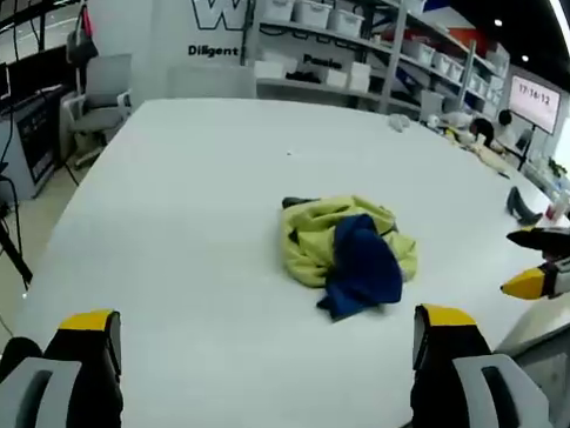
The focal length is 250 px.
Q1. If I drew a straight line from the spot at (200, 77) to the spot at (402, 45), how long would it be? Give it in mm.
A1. 2850

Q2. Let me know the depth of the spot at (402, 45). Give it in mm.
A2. 2425

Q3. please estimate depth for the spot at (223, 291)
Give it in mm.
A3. 286

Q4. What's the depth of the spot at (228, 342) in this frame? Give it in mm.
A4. 235

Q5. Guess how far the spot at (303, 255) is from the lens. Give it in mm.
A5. 332

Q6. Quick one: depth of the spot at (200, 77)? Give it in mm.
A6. 1006

